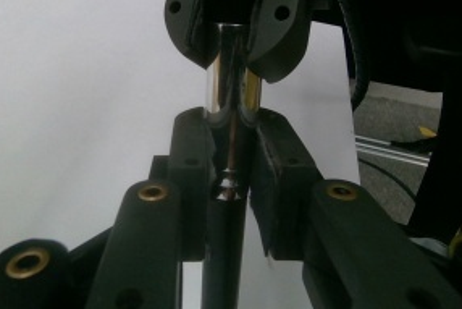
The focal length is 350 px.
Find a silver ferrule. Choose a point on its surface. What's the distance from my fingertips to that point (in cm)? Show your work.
Where the fingertips would meet: pixel (224, 138), depth ≈ 11.4 cm
Silver ferrule: pixel (233, 101), depth ≈ 8.6 cm
Ahead = object depth - fingertip depth = 8.6 - 11.4 = -2.8 cm
Right of the fingertips ≈ 0.0 cm
Down from the fingertips ≈ -1.1 cm
Total distance = sqrt(ahead^2 + right^2 + down^2) = sqrt((-2.8)^2 + 0.0^2 + (-1.1)^2) = 3.0 cm
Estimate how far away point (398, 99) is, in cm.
156.3
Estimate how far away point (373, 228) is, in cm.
6.0
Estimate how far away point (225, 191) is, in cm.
9.0
